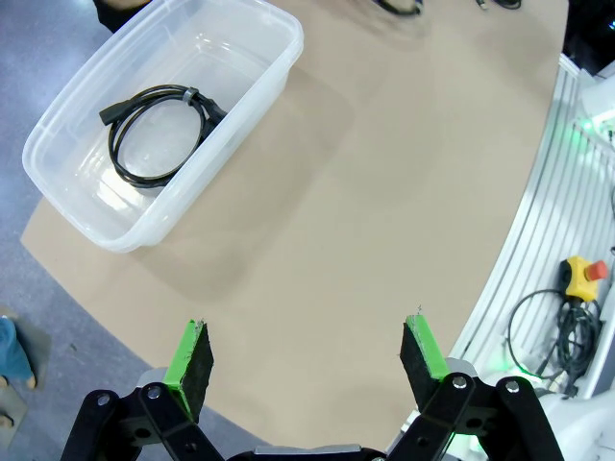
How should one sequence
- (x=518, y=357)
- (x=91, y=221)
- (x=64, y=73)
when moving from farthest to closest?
(x=64, y=73)
(x=518, y=357)
(x=91, y=221)

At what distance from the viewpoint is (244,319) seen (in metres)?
0.41

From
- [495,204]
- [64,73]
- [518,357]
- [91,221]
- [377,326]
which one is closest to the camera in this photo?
[91,221]

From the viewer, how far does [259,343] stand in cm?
40.3

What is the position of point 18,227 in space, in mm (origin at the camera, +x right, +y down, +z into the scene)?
(-1370, -47, 1252)

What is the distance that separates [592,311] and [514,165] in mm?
456

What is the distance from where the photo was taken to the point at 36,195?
50.46 inches

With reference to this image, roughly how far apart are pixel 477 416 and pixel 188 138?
1.435ft

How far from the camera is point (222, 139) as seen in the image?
332 mm

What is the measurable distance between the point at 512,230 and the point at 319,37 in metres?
0.51

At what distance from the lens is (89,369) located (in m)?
1.19

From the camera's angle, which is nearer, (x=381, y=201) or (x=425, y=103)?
(x=381, y=201)

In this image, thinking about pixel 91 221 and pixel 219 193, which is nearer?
pixel 91 221

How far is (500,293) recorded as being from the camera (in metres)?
0.59

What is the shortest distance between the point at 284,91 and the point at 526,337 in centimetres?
62.6

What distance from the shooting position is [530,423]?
7.2cm

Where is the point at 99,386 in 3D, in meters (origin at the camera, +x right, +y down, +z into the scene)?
(-0.867, 0.626, 1.183)

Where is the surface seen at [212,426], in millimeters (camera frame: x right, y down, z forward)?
(-371, 750, 1202)

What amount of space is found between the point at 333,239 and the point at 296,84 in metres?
0.23

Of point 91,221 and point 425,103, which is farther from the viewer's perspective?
point 425,103

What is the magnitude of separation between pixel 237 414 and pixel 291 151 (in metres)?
0.34

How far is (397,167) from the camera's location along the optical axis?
1.484 ft

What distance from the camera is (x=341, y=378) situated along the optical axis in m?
0.40
